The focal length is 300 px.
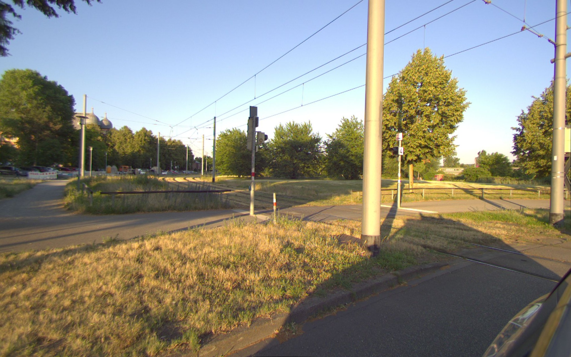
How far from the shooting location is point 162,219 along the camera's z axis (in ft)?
29.5

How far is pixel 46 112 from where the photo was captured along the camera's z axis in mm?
68089

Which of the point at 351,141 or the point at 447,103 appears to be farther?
the point at 351,141

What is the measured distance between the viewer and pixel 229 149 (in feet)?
167

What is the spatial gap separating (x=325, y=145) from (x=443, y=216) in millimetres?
36443

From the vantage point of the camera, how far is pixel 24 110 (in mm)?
71109

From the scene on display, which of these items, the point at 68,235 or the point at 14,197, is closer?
the point at 68,235

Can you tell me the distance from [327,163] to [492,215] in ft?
122

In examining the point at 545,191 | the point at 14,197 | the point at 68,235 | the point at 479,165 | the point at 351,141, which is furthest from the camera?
the point at 479,165

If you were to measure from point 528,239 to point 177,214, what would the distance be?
1003 cm

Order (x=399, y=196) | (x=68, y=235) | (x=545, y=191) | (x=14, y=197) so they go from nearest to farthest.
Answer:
(x=68, y=235) < (x=14, y=197) < (x=399, y=196) < (x=545, y=191)

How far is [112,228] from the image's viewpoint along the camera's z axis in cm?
745

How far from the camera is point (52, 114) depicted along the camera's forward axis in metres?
73.1

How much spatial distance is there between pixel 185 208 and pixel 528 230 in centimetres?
1112

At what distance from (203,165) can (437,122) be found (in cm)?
4982

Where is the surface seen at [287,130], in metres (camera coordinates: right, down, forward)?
(0.96, -7.42, 51.26)

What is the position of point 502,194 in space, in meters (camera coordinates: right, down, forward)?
(15.71, 1.32, 21.02)

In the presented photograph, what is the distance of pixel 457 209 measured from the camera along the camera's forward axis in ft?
43.6

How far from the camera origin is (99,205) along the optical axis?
993 cm

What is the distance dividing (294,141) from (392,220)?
38118mm

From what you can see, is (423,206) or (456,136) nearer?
(423,206)

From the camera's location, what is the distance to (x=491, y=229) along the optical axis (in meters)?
8.43

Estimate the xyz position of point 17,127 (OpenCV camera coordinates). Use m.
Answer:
(-56.74, -9.94, 63.55)
